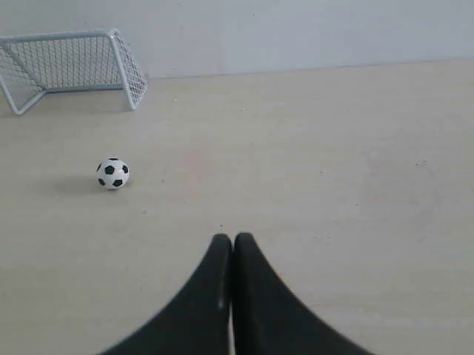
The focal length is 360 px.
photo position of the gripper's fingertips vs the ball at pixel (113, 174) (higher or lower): Lower
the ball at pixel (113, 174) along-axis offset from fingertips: 274 millimeters
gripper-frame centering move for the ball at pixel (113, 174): Left 131 millimeters, down 81 millimeters
